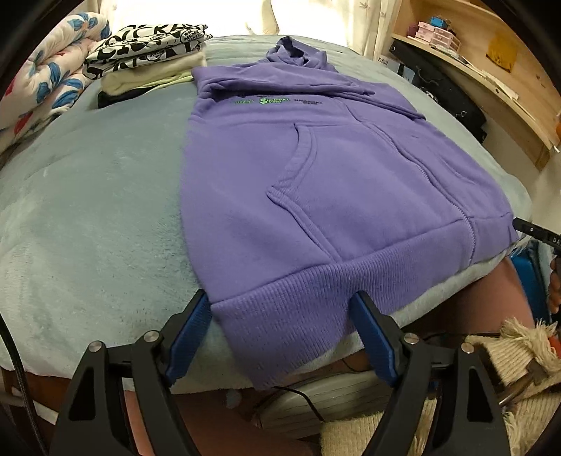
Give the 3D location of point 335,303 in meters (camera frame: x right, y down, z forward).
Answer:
(0.028, 0.038, 0.103)

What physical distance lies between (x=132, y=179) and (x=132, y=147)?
71 mm

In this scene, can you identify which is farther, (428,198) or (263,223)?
(428,198)

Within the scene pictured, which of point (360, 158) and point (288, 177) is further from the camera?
point (360, 158)

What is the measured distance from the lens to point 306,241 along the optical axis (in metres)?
0.118

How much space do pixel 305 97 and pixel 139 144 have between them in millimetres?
265

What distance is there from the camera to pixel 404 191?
160 millimetres

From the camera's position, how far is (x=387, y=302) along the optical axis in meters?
0.112

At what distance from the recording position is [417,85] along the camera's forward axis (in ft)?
3.024

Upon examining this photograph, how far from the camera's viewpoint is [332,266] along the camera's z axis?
4.17 inches

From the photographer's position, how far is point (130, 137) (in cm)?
21.6

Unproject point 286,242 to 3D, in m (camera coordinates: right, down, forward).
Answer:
(0.003, 0.008, 0.115)

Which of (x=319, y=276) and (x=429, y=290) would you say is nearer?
(x=319, y=276)

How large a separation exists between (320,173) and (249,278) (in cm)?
10.5

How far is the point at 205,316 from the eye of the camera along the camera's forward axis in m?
0.092

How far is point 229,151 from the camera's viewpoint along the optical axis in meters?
0.187

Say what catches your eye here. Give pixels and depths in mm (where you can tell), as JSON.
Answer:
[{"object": "flowered quilt", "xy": [45, 80]}, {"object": "hoodie", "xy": [315, 157], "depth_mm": 185}, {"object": "bed", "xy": [87, 210]}]
